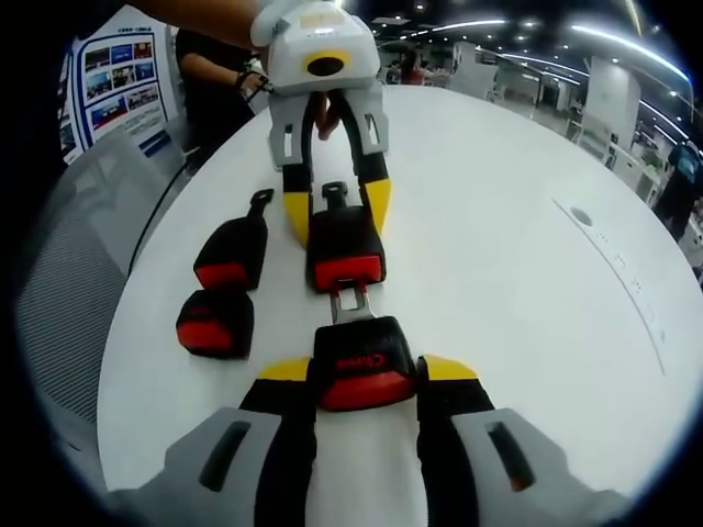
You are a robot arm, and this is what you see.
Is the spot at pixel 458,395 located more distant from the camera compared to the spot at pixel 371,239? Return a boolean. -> False
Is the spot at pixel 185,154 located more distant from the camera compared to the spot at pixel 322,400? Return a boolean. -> True
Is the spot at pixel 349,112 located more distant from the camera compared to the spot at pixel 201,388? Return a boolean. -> True
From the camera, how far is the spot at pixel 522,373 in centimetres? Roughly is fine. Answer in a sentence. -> The spot at pixel 522,373 sits 11 centimetres from the camera.
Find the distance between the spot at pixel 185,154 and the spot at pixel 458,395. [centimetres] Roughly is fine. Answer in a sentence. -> A string stretched from the spot at pixel 185,154 to the spot at pixel 458,395 would measure 206 centimetres.
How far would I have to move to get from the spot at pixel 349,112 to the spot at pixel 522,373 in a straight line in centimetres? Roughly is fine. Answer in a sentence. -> Between the spot at pixel 349,112 and the spot at pixel 522,373, the distance is 22 centimetres.
